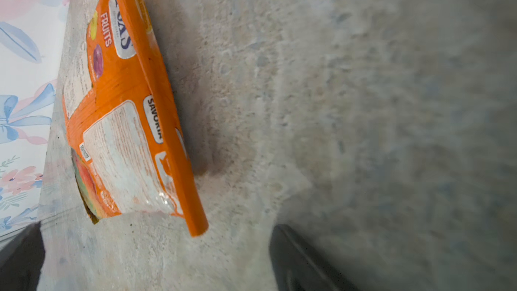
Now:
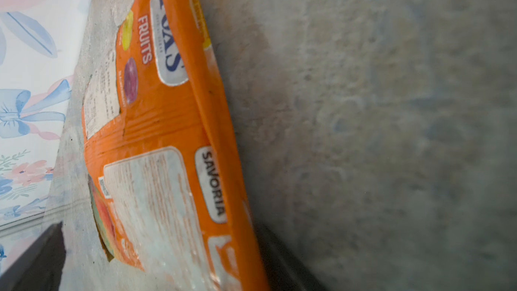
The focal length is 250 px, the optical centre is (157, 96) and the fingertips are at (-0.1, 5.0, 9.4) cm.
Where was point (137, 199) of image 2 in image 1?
[108, 146]
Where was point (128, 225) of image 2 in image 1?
[104, 174]
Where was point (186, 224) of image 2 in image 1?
[141, 150]
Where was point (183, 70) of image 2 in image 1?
[132, 47]
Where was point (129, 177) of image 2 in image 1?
[102, 132]
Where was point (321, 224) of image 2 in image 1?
[221, 137]
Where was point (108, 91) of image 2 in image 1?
[82, 73]
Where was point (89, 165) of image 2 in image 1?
[72, 139]
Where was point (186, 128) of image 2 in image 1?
[136, 85]
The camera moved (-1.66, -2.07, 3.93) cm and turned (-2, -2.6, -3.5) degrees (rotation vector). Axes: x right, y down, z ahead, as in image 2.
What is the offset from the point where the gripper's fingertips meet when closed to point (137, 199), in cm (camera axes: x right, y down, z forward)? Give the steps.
Same point in image 1: (108, 146)
Lens distortion: small
Corrected for the turn = (108, 146) rotated by (2, 2.6, 3.5) degrees = (117, 134)
Parallax in y = 134 - 199 = -65 px
Pixels from centre = 134 - 96 = 38 px
Depth = (focal length · move down - pixels from centre · move ahead) / parallax = (250 · (-2.07) - 38 · 3.93) / (-65) = (-517.5 - 149.34) / (-65) = -666.84 / (-65) = 10.3 cm
Right of the camera ≈ -0.8 cm
Down from the camera ≈ 4.0 cm
Offset = (right, down, depth) - fingertips = (-0.8, 4.0, 10.3) - (-0.1, 5.0, 9.4) = (-0.7, -1.0, 0.9) cm
Between the fingers? maybe
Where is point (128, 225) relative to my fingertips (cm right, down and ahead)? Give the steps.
Same point in image 1: (104, 174)
Lens distortion: small
Corrected for the turn = (104, 174) rotated by (2, 2.6, 3.5) degrees = (112, 161)
Parallax in y = 161 - 225 = -64 px
Pixels from centre = 161 - 96 = 65 px
Depth = (focal length · move down - pixels from centre · move ahead) / parallax = (250 · (-2.07) - 65 · 3.93) / (-64) = (-517.5 - 255.45) / (-64) = -772.95 / (-64) = 12.1 cm
Right of the camera ≈ -1.4 cm
Down from the camera ≈ 5.8 cm
Offset = (right, down, depth) - fingertips = (-1.4, 5.8, 12.1) - (-0.1, 5.0, 9.4) = (-1.3, 0.8, 2.7) cm
Between the fingers? no
